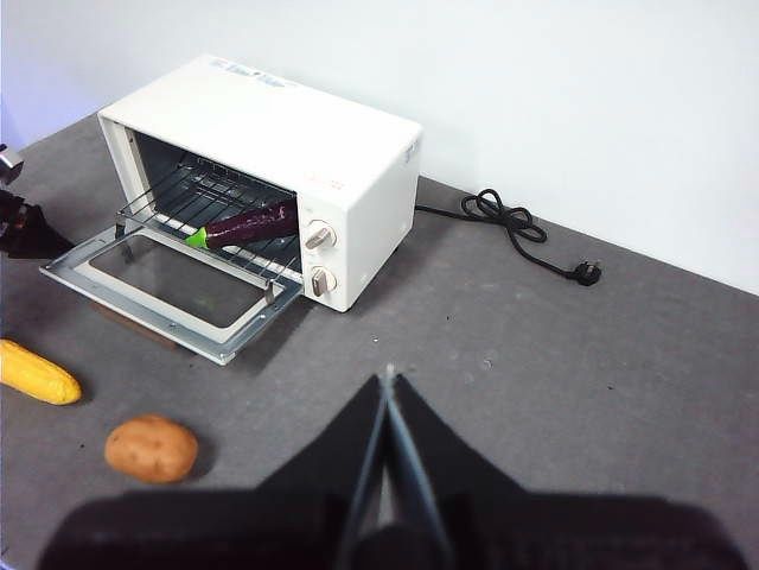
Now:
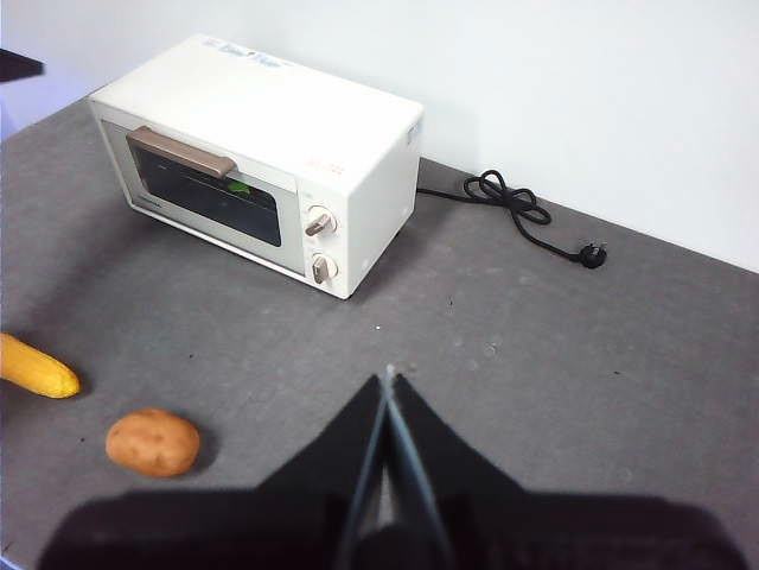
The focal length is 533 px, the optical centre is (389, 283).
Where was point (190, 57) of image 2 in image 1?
[197, 76]
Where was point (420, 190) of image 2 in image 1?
[419, 208]
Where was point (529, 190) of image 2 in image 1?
[525, 209]
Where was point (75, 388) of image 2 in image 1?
[76, 395]
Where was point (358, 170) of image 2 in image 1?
[358, 186]
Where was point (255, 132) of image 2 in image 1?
[259, 148]
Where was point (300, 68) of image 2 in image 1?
[304, 88]
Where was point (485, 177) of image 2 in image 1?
[482, 196]
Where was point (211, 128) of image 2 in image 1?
[216, 144]
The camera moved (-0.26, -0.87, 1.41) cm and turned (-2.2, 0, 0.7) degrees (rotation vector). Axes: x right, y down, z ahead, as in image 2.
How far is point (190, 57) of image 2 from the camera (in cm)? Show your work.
Match in image 1: (197, 76)
Lens distortion: small
Corrected for the turn = (197, 76) rotated by (2.2, 0, -0.7) degrees = (191, 54)
Parallax in y = 54 - 57 = -3 px, too small to triangulate
Estimated depth ≈ 71.8 cm
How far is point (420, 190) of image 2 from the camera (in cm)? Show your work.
Match in image 1: (419, 208)
Lens distortion: small
Corrected for the turn = (419, 208) rotated by (2.2, 0, -0.7) degrees = (418, 187)
Parallax in y = 187 - 190 = -3 px, too small to triangulate
Estimated depth ≈ 89.1 cm
